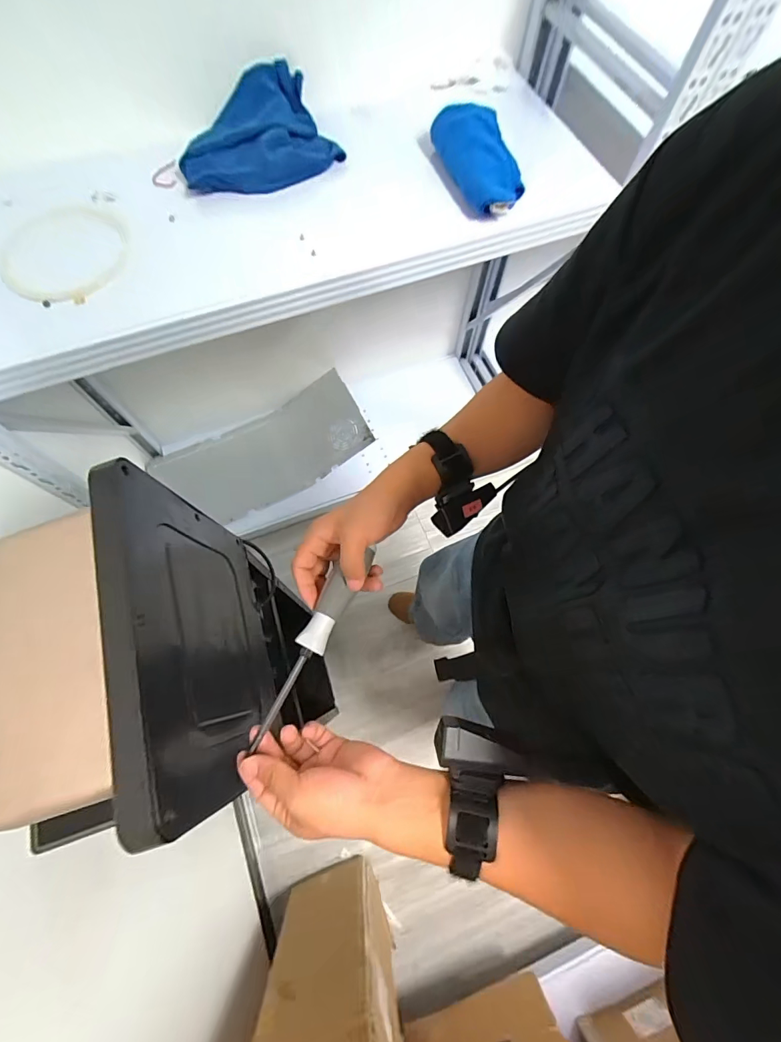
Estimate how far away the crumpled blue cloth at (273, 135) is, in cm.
67.9
